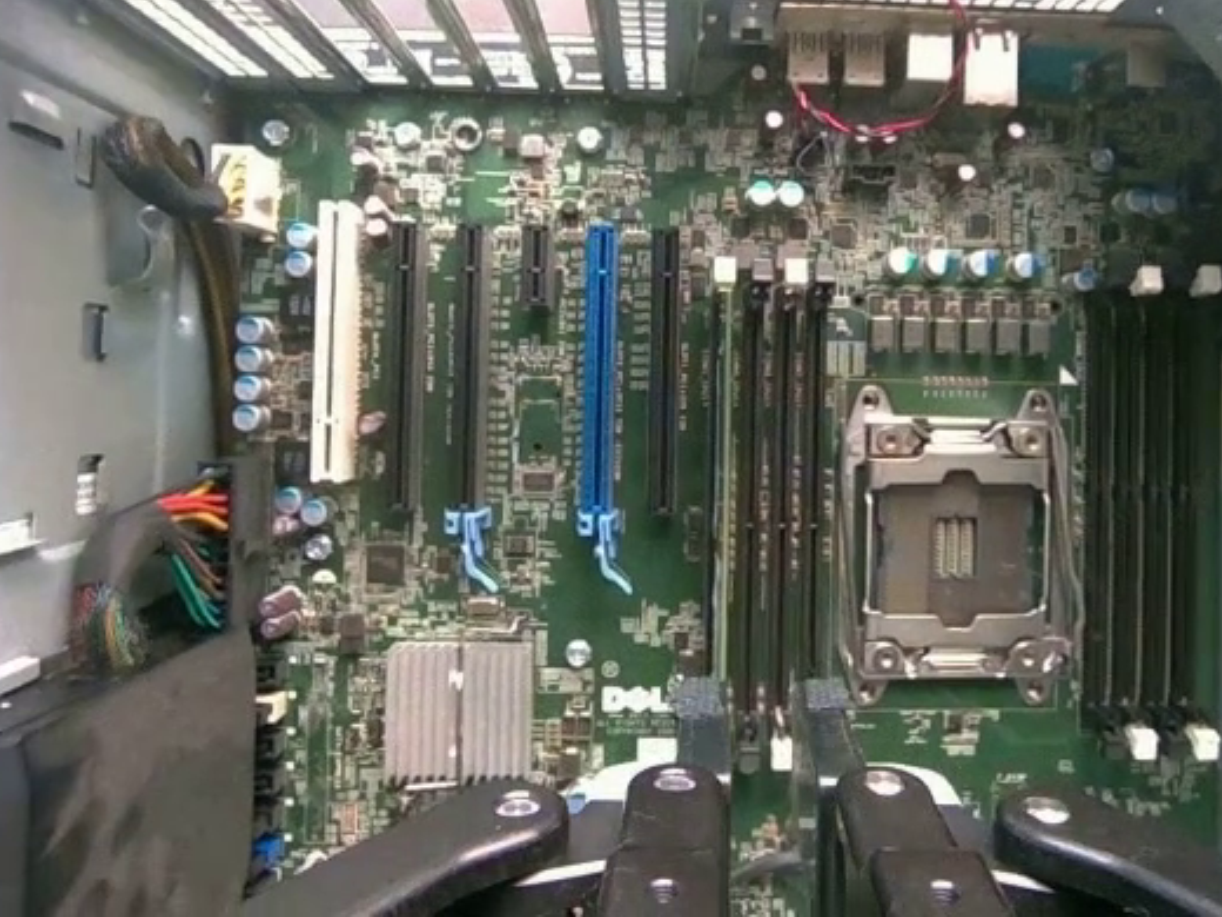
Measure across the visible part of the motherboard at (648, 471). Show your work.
Real size ≈ 30.7 cm
Edge pixels: (278, 494), (1214, 438)
Size in pixels = √((1214 - 278)² + (494 - 438)²) = 938 px
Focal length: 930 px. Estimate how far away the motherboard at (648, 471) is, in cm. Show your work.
Depth = focal length · real size / size in pixels = 930 · 30.7 / 938 = 30.4 cm
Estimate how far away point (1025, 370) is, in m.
0.309
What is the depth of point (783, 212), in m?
0.306
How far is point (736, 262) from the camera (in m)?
0.299
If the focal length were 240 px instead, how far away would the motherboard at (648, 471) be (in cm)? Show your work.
Depth = focal length · real size / size in pixels = 240 · 30.7 / 938 = 7.9 cm
